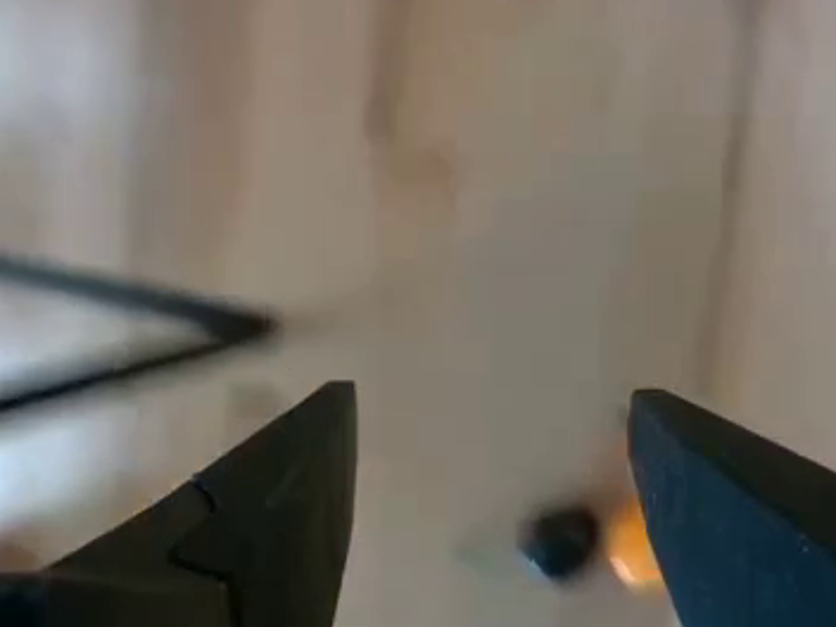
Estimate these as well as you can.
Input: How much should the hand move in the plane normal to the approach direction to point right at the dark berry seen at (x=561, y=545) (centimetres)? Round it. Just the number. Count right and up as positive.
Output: 3, -10
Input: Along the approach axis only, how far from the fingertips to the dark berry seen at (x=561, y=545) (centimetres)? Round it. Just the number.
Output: 10
